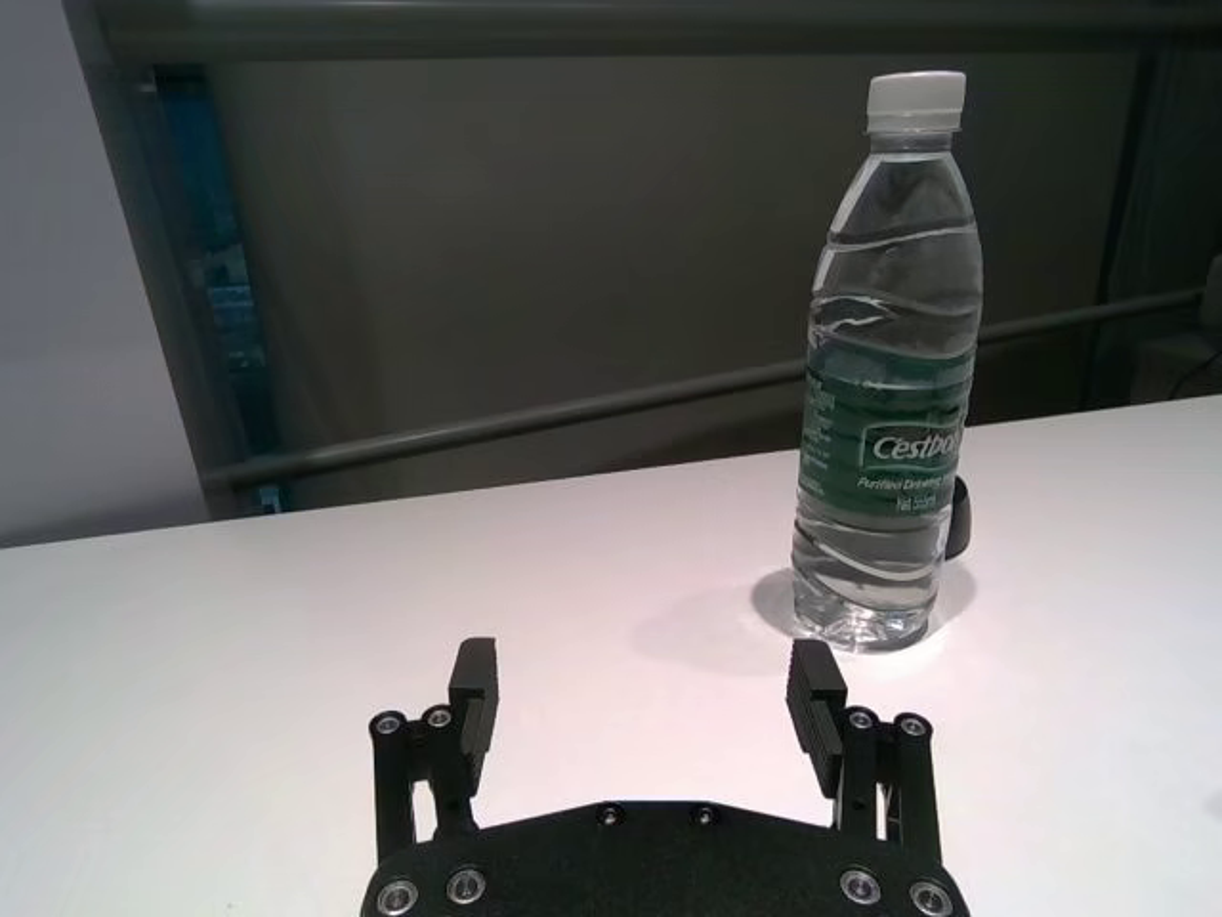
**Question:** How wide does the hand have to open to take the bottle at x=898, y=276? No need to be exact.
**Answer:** Something like 6 cm.

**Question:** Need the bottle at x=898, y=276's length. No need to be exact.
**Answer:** around 22 cm

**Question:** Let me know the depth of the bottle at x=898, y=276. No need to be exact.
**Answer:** 26 cm.

